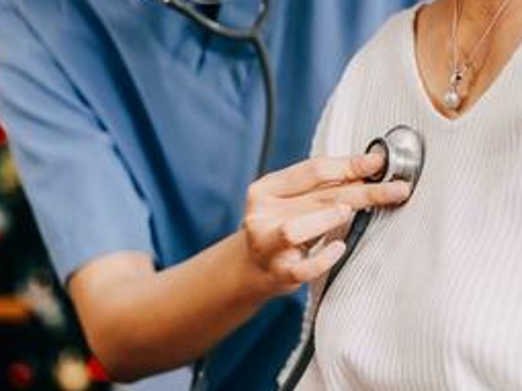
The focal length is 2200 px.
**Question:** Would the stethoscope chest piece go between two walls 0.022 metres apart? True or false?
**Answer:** False

